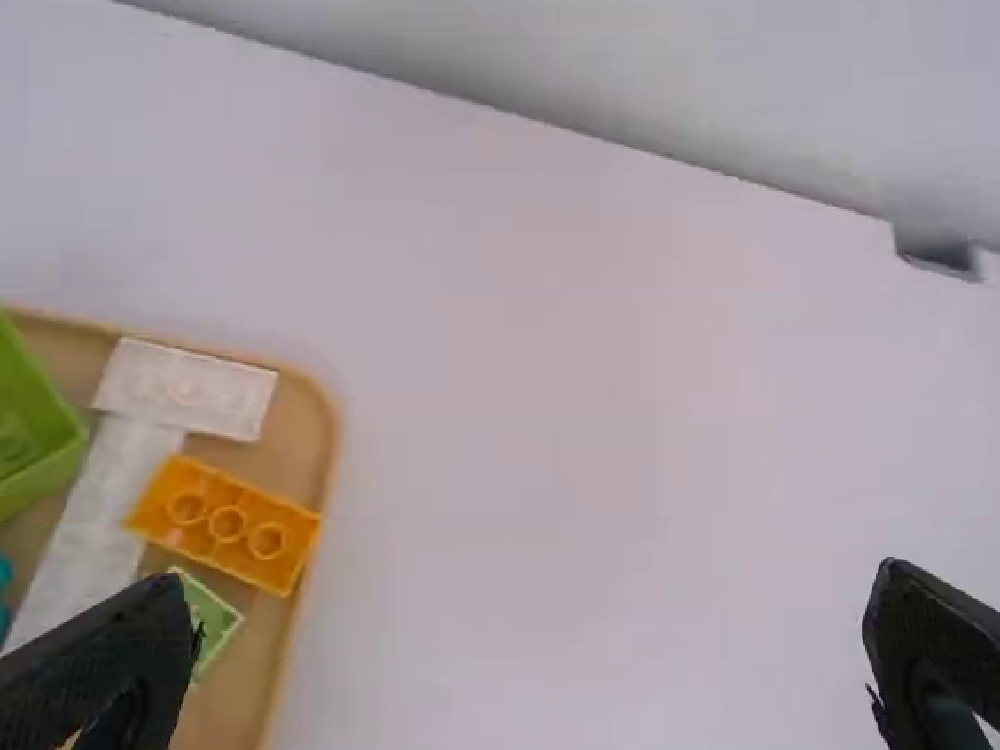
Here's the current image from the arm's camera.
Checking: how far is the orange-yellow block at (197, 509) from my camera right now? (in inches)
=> 10.3 in
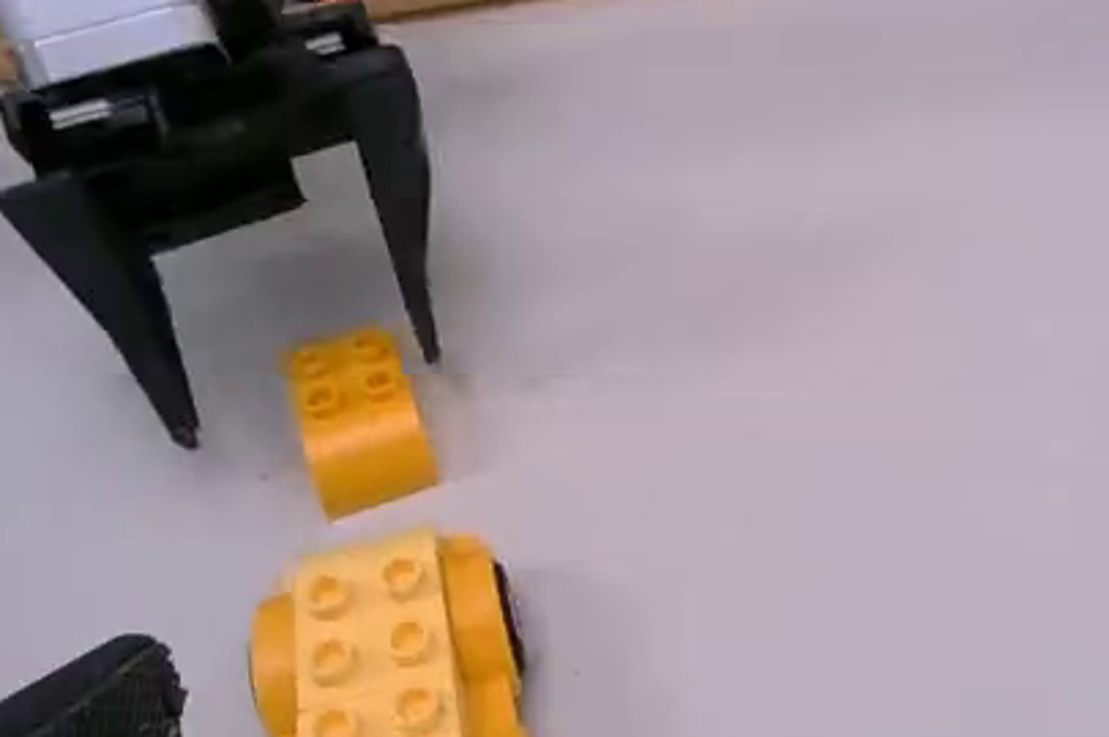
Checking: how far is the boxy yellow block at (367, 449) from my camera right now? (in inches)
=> 11.5 in
